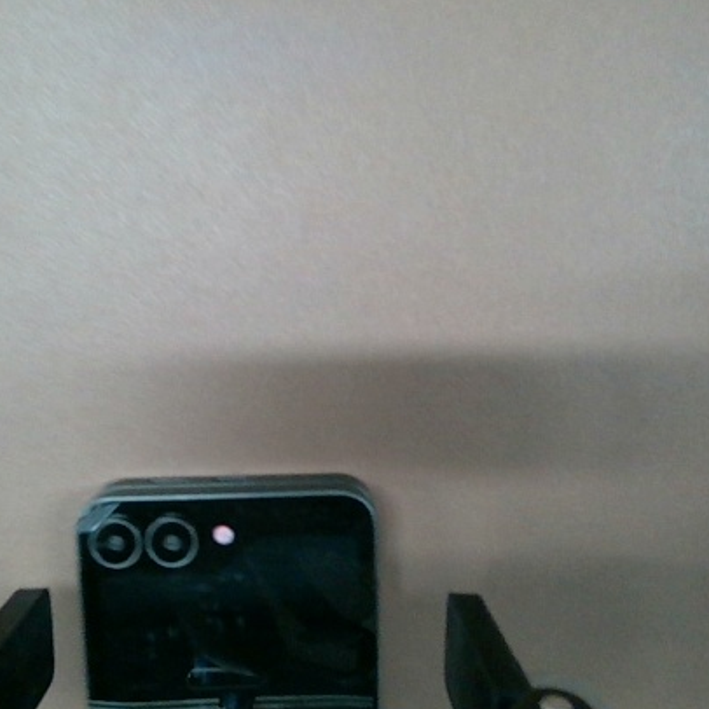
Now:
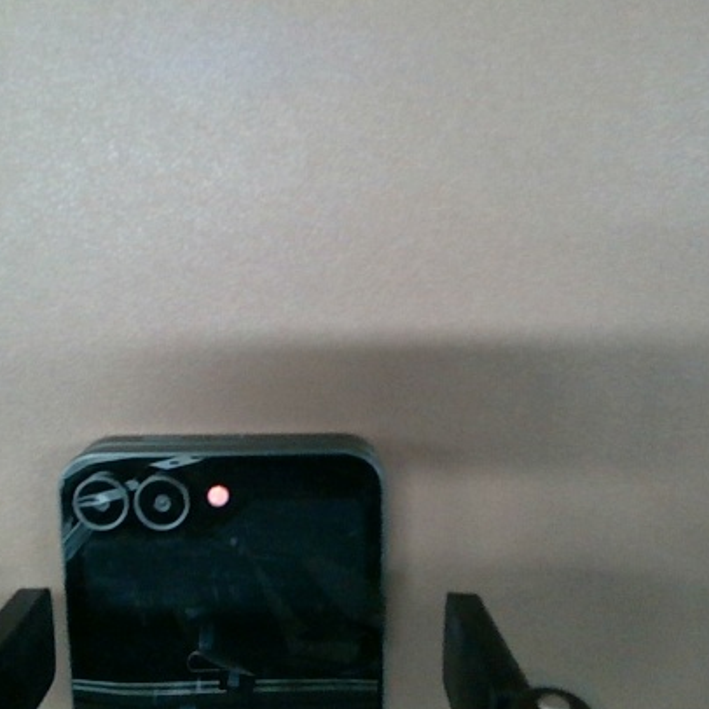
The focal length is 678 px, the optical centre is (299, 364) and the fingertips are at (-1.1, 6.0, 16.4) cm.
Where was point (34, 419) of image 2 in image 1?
[43, 438]
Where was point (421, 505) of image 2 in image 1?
[418, 508]
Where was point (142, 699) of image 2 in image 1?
out of view
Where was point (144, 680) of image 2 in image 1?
[152, 699]
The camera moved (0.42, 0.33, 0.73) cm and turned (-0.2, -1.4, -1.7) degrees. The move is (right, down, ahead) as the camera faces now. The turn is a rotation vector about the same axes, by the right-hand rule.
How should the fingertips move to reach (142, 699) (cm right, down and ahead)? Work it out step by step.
In image 1: out of view, so can't triangulate
Depth ≈ 15.2 cm
Right of the camera = (x - centre x) × depth / focal length = (142 - 299) × 15.2 / 678 = -3.5 cm
Down from the camera = (y - centre y) × depth / focal length = (699 - 364) × 15.2 / 678 = 7.5 cm
Offset = (right, down, depth) - fingertips = (-3.5, 7.5, 15.2) - (-1.1, 6.0, 16.4) = (-2.4, 1.5, -1.2) cm
Between the fingers? maybe
